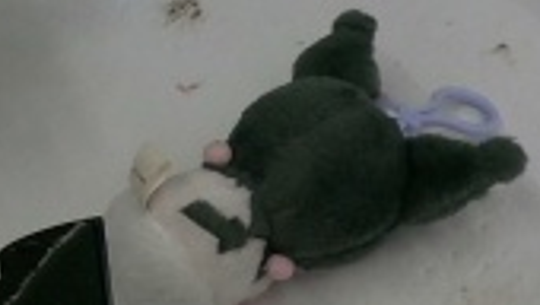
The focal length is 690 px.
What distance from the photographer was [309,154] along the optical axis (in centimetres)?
20.8

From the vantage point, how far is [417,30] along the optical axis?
0.987 ft

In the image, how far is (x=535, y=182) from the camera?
0.779 ft

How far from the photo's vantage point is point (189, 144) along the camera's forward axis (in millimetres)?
293

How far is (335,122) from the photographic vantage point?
0.212 m

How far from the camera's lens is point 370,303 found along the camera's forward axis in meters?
0.224

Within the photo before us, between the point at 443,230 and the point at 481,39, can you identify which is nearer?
the point at 443,230

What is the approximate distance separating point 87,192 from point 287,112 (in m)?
0.113

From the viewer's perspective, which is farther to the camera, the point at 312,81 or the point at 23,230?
the point at 23,230

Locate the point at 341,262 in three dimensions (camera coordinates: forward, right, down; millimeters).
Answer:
(229, 24, 37)

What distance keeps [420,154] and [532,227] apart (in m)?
0.048

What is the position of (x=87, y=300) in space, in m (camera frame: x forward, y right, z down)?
(0.094, -0.024, 0.020)

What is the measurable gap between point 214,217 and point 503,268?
0.315ft

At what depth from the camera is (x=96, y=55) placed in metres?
0.348

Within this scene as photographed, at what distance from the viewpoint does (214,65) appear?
12.60 inches

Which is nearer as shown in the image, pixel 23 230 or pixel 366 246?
pixel 366 246

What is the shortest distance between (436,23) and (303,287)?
13.6cm

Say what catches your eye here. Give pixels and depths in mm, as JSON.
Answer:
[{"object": "plush toy", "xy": [306, 204], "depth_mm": 206}]
